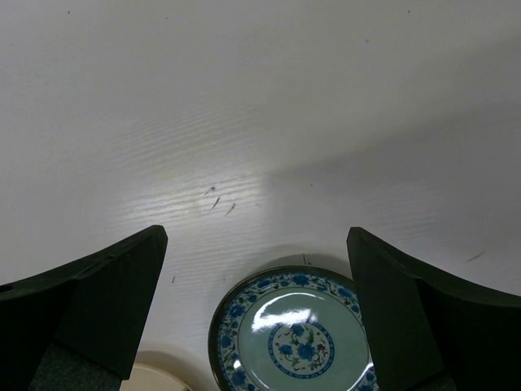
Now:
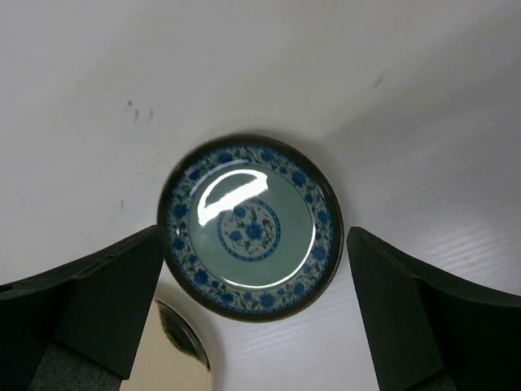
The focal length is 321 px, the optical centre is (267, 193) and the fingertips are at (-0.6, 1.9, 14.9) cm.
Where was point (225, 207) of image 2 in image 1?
[283, 320]
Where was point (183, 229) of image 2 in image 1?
[234, 328]
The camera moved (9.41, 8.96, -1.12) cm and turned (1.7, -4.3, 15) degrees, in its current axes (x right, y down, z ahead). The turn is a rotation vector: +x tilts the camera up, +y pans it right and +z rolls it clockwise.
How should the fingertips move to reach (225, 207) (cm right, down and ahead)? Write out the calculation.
Same point in image 1: (283, 320)
Lens distortion: small
Without the rotation = (283, 320) rotated by (-1.7, 4.3, -15) degrees = (342, 321)
Parallax in x = 342 − 225 = 117 px
Pixels from centre = 342 − 267 = 75 px
Depth = (focal length × move right − pixels from centre × move ahead) ÷ parallax = (321 × 9.41 − 75 × (-1.12)) ÷ 117 = (3020.61 − (-84)) ÷ 117 = 3104.61 ÷ 117 = 26.5 cm
Right of the camera = (x − centre x) × depth ÷ focal length = (225 − 267) × 26.5 ÷ 321 = -3.5 cm
Down from the camera = (y − centre y) × depth ÷ focal length = (207 − 193) × 26.5 ÷ 321 = 1.2 cm
Offset = (right, down, depth) − fingertips = (-3.5, 1.2, 26.5) − (-0.6, 1.9, 14.9) = (-2.9, -0.7, 11.6) cm
If I closed now, would that point be between the fingertips? no
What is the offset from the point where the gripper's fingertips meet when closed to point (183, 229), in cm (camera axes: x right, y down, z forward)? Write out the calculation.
Same point in image 1: (234, 328)
Lens distortion: small
Without the rotation = (234, 328) rotated by (-1.7, 4.3, -15) degrees = (295, 340)
Parallax in x = 295 − 183 = 112 px
Pixels from centre = 295 − 267 = 28 px
Depth = (focal length × move right − pixels from centre × move ahead) ÷ parallax = (321 × 9.41 − 28 × (-1.12)) ÷ 112 = (3020.61 − (-31.36)) ÷ 112 = 3051.97 ÷ 112 = 27.2 cm
Right of the camera = (x − centre x) × depth ÷ focal length = (183 − 267) × 27.2 ÷ 321 = -7.1 cm
Down from the camera = (y − centre y) × depth ÷ focal length = (229 − 193) × 27.2 ÷ 321 = 3.1 cm
Offset = (right, down, depth) − fingertips = (-7.1, 3.1, 27.2) − (-0.6, 1.9, 14.9) = (-6.5, 1.2, 12.3) cm
If I closed now, would that point be between the fingertips? no
